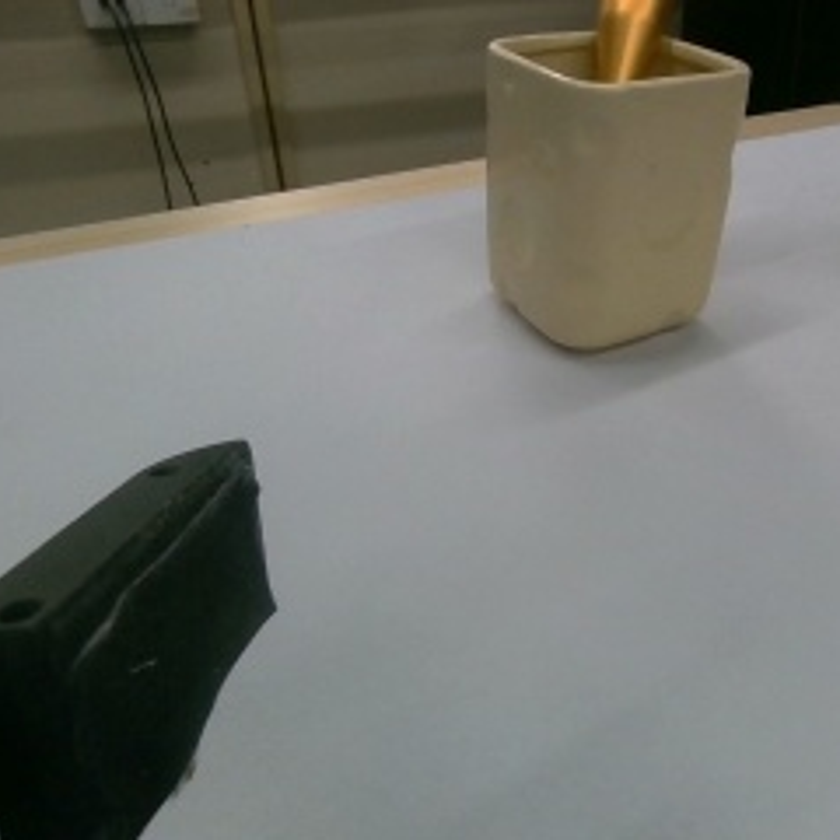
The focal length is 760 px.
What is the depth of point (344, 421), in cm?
27.9
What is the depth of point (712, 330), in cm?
34.0
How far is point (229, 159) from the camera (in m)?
1.395
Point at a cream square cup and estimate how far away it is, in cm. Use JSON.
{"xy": [610, 152], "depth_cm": 26.2}
